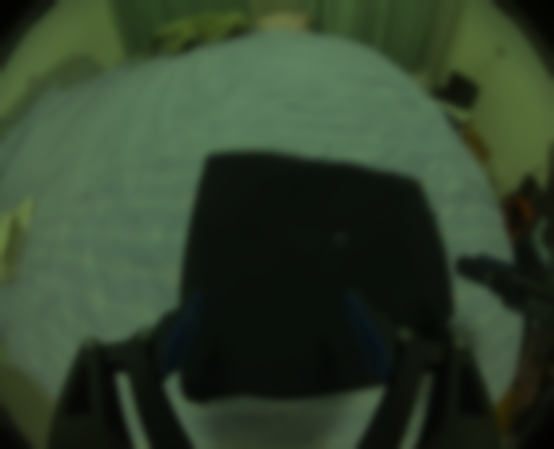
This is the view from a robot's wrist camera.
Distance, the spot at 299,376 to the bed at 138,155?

0.423 m

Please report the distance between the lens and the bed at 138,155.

0.319 m

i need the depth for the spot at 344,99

0.388 m

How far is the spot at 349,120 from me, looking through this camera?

0.351 m

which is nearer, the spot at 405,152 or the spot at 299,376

the spot at 299,376

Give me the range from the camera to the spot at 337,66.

0.495 m

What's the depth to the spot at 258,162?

0.286 m

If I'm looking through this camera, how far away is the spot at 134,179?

0.295 m

